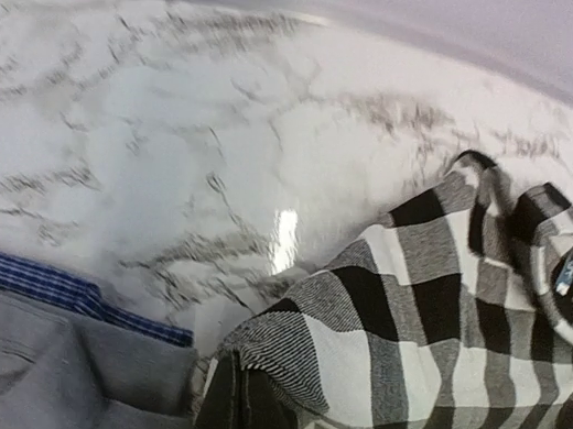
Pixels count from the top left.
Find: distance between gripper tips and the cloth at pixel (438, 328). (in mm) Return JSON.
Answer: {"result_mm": 161}
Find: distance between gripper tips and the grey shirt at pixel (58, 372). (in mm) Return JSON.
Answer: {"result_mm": 116}
